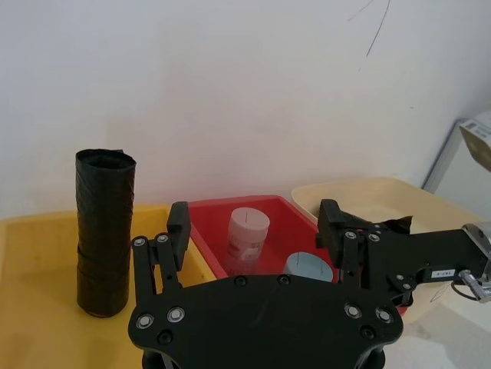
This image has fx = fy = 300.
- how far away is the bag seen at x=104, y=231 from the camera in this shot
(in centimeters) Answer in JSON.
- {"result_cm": 26.0}
